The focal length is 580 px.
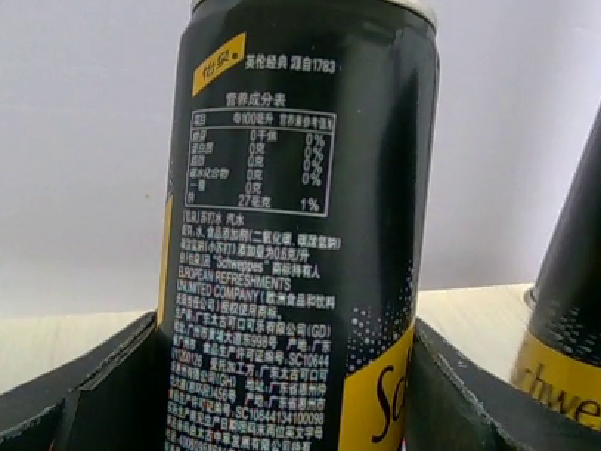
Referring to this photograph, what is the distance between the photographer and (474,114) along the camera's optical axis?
273mm

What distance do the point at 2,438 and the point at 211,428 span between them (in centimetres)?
4.2

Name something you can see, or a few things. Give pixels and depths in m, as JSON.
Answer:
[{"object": "held can", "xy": [297, 271], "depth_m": 0.101}]

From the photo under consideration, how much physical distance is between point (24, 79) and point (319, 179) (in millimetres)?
188

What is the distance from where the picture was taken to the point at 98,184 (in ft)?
0.866

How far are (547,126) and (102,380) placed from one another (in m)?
0.248

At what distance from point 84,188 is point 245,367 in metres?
0.190

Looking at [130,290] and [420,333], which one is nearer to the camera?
[420,333]

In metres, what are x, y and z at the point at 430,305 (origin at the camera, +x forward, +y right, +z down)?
(0.272, 0.062, 0.038)

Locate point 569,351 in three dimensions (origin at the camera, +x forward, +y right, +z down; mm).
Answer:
(122, 58, 27)

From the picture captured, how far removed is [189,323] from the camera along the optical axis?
106 mm

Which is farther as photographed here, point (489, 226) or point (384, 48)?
point (489, 226)

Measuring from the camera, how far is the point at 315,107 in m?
0.102

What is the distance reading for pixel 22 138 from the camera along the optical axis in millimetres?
251

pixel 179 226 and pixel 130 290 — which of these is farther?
pixel 130 290

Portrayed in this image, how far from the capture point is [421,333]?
0.126m

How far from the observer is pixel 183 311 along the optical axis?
0.352 feet

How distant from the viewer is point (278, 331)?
0.332 feet
